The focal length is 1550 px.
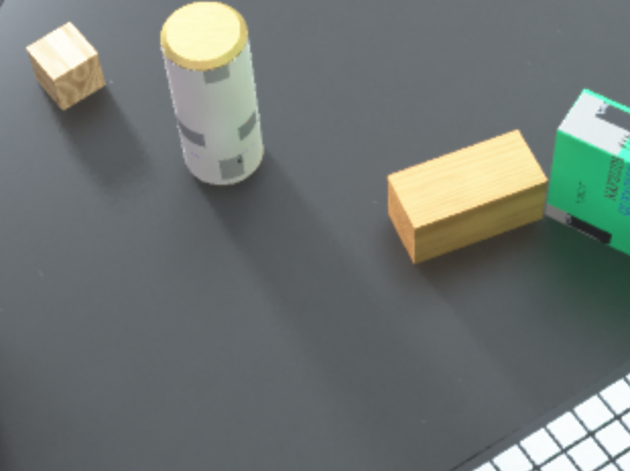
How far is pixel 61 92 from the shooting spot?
105.8 centimetres

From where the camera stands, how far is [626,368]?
93.6cm

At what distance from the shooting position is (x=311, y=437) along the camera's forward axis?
93.7 centimetres

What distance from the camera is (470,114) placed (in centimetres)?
105.5

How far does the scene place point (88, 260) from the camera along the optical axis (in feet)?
3.31

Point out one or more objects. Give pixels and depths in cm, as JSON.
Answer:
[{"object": "cube", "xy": [66, 65], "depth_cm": 104.8}, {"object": "block", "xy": [466, 195], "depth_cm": 96.9}, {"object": "can", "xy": [214, 92], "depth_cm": 94.2}]

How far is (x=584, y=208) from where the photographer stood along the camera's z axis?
3.210ft
